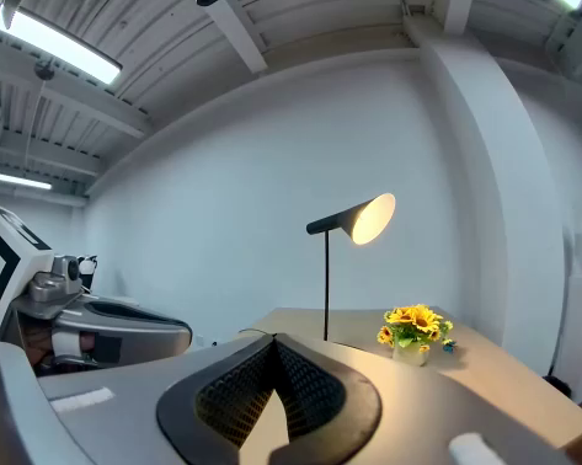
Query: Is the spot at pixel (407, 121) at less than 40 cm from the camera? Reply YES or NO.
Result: NO.
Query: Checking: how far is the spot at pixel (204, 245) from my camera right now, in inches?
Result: 56.2
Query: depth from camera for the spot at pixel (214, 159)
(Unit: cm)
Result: 148.5
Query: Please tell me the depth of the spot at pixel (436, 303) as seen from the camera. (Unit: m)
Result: 0.882
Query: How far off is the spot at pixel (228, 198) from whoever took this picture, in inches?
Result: 54.9
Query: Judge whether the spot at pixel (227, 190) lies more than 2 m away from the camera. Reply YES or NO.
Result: NO.
